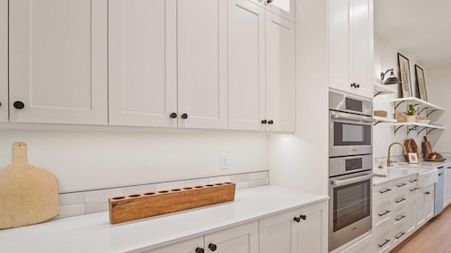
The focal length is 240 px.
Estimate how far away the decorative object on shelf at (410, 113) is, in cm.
409.0
